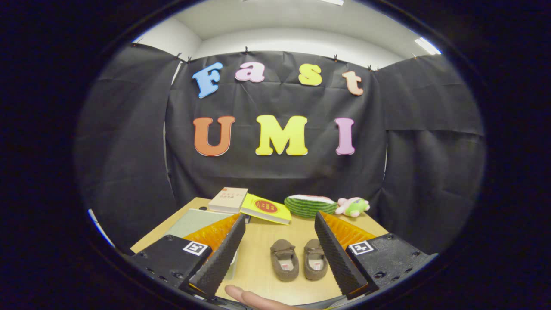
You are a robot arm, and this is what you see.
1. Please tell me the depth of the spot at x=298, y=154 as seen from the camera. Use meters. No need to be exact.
0.99
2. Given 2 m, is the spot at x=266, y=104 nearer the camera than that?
Yes.
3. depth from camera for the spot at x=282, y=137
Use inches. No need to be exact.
39
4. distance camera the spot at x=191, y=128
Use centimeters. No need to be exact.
93
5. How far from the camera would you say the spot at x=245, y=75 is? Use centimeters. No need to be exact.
94
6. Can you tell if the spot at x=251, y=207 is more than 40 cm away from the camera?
Yes.
